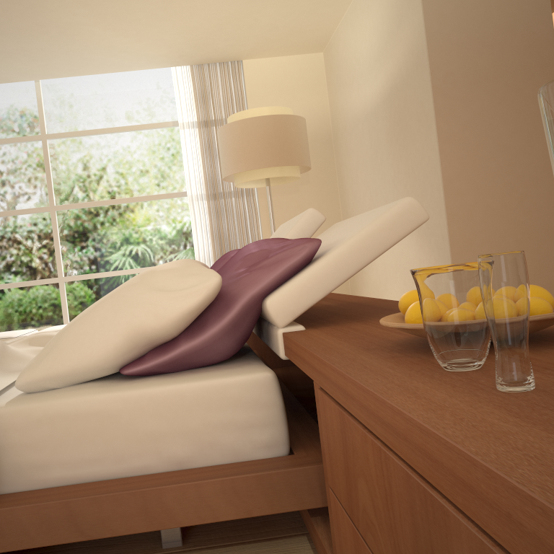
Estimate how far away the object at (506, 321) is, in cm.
72.1
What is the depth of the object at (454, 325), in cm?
87.6
